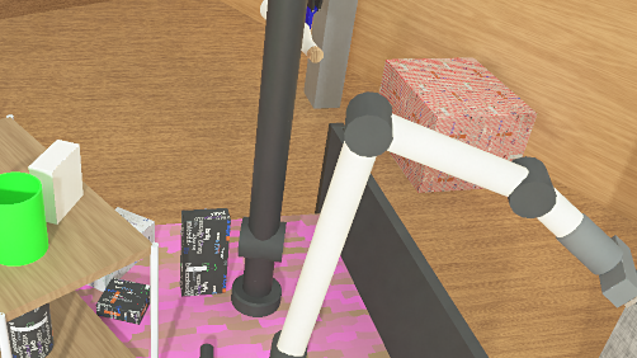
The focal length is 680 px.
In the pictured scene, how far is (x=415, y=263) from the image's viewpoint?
1.125m

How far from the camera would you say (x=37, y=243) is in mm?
879

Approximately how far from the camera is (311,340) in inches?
49.12

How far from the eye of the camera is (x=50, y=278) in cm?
86.6

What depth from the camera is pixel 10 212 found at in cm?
82.8

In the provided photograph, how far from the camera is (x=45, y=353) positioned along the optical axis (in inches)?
43.06

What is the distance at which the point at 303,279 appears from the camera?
91.3 centimetres

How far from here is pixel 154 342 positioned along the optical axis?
1.052m

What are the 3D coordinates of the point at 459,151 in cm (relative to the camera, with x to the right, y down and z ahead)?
(16.3, -3.2, 82.0)

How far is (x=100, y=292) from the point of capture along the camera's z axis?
126.8cm

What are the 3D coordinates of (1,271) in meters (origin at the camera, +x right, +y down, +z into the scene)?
(-0.418, 0.122, 0.865)
